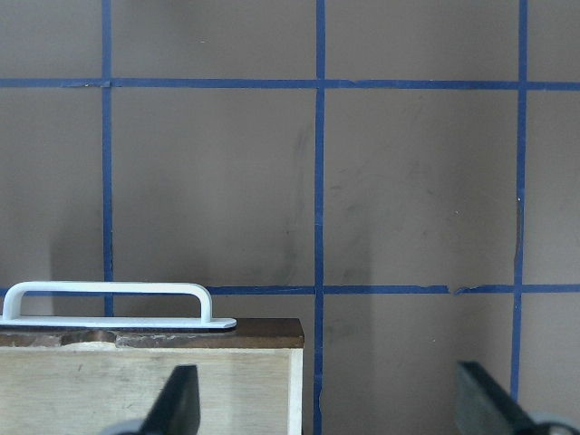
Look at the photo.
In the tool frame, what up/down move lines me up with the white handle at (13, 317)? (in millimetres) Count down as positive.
39
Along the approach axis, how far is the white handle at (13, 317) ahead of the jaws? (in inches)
7.0
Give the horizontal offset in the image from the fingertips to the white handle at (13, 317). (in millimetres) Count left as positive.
239
